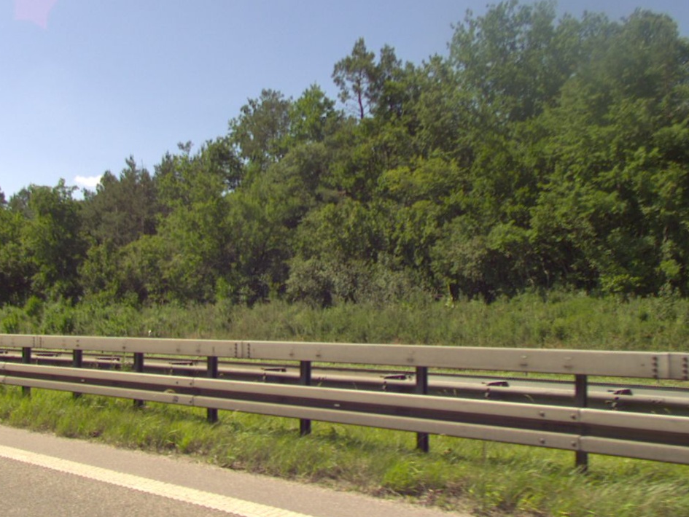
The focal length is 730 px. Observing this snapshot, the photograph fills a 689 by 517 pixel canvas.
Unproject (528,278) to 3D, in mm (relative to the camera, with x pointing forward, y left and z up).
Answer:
(35082, -8264, -947)

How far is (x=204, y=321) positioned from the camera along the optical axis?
133 ft

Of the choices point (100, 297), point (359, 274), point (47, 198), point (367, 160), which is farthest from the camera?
point (47, 198)

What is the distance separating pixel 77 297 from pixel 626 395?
166 feet

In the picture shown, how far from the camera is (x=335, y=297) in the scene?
1639 inches

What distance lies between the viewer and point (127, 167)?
217 ft

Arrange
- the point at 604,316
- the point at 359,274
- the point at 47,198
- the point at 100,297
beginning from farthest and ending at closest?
the point at 47,198 → the point at 100,297 → the point at 359,274 → the point at 604,316

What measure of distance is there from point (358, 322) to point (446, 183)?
1024 centimetres

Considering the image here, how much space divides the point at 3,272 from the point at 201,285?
71.1 feet

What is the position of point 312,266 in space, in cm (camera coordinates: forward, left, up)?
(3900, 176, -42)

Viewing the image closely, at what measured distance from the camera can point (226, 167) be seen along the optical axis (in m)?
57.4

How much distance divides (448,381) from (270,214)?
35392 mm

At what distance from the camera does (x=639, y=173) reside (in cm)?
3261

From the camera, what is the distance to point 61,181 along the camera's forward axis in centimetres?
5707

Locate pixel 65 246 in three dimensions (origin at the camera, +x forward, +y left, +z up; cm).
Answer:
(5599, 2229, 104)

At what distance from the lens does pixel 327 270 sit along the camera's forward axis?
141 feet

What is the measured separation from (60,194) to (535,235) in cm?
3884

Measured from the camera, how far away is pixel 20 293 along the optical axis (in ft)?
210

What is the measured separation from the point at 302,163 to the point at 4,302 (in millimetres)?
30582

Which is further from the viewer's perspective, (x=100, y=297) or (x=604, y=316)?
(x=100, y=297)

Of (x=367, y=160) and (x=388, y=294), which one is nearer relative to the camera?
(x=388, y=294)

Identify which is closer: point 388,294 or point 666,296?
point 666,296

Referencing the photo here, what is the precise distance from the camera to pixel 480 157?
143 ft
